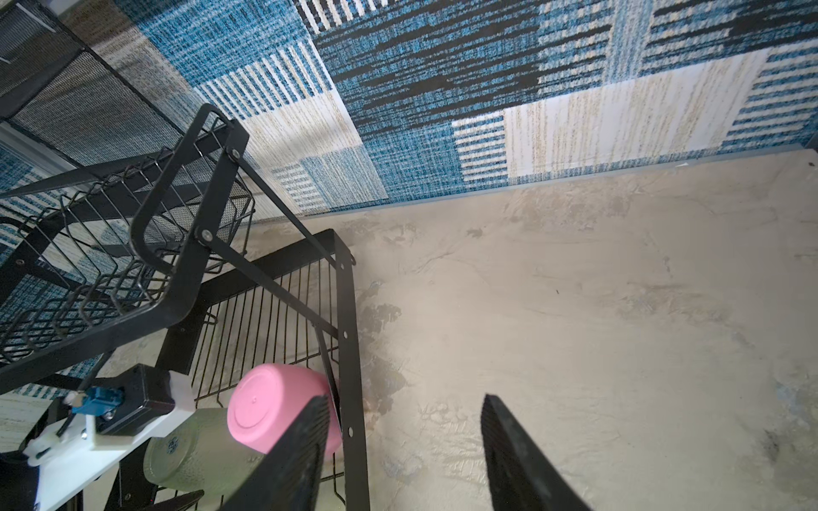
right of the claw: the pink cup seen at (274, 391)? no
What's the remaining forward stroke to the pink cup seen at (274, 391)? Something like 10.9 centimeters.
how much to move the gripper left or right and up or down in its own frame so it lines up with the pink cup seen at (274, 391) You'd move 10.9 centimeters left and 12.2 centimeters down.
